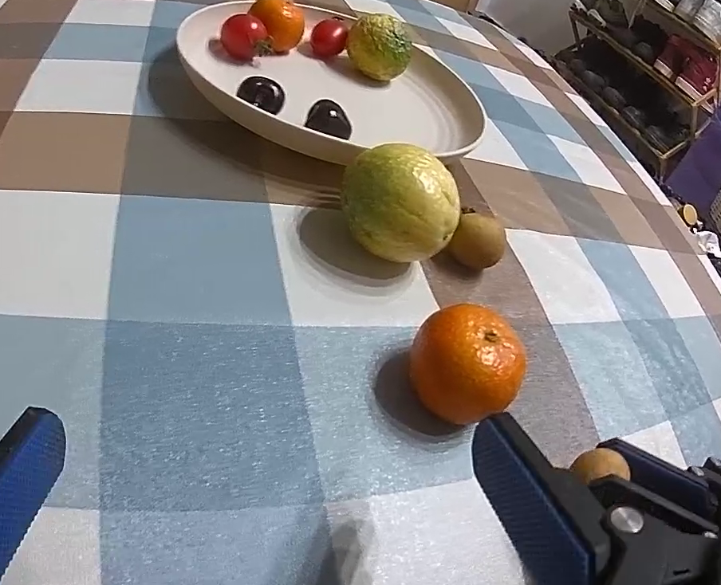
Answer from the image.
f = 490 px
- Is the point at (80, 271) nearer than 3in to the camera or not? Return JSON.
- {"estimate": false}
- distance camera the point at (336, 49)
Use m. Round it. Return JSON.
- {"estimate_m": 0.33}
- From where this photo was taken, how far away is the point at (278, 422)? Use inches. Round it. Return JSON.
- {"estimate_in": 6}
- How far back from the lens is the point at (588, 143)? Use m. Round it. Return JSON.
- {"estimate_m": 0.44}
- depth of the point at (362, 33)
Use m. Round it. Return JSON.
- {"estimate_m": 0.30}
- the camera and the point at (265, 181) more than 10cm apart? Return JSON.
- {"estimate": true}
